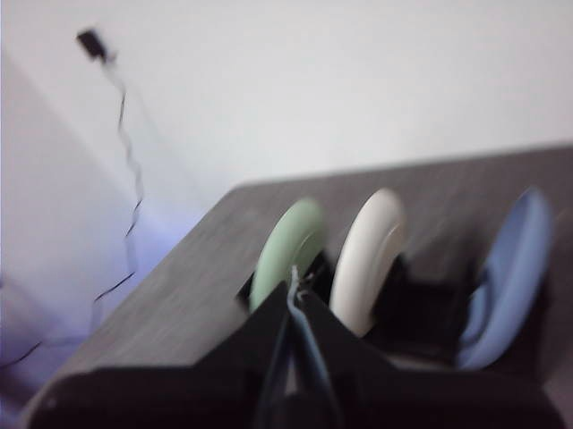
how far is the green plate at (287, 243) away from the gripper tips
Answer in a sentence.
The fingertips are 39.2cm from the green plate at (287, 243).

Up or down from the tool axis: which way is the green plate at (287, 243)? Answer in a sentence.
For pointing at the green plate at (287, 243), the required vertical shift in gripper coordinates is down.

